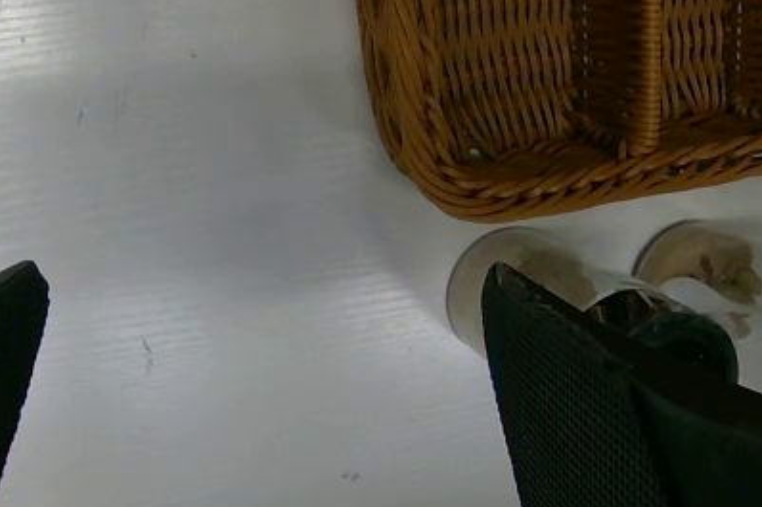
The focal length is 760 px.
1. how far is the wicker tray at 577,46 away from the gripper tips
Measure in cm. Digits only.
24.1
